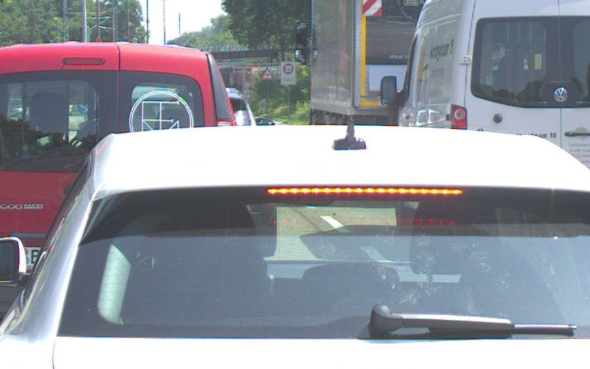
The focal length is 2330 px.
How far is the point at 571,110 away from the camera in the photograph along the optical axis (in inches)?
823

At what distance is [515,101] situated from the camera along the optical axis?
2091cm

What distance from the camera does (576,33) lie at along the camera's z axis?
20.9 metres

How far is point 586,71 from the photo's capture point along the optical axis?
68.6 feet

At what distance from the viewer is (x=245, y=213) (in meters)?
4.63
